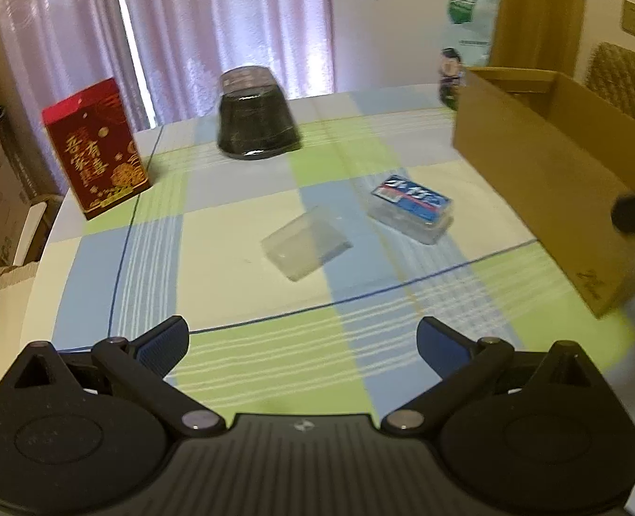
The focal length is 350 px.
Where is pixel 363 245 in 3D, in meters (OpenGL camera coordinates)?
(0.047, 0.013, -0.359)

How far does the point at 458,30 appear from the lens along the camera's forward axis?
470mm

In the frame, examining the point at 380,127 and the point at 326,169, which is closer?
the point at 326,169

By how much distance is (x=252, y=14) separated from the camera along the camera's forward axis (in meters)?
1.123

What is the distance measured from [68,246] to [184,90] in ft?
3.772

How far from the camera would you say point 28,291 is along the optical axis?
0.645m

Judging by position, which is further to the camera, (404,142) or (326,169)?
(404,142)

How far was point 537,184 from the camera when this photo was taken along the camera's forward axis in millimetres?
328

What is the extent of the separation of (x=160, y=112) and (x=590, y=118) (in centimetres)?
147.2

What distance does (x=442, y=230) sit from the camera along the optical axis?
1.210 feet

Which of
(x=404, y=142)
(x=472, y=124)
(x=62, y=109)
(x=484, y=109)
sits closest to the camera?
(x=62, y=109)

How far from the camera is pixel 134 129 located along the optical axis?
4.176 ft

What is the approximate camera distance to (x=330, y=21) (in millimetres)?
1196

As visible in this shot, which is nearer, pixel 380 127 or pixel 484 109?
pixel 484 109

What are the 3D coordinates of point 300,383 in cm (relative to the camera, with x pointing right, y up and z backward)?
(-1.3, -9.9, -26.2)

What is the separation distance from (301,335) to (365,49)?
1088mm

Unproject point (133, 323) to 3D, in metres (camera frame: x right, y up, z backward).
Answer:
(-0.175, -0.065, -0.299)

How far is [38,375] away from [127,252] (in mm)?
329

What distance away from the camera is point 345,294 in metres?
0.319

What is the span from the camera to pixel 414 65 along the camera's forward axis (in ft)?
2.627

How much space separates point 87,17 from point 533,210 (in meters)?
1.515

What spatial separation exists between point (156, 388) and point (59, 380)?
0.087 ft

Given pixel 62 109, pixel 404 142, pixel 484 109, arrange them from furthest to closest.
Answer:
pixel 404 142 > pixel 484 109 > pixel 62 109
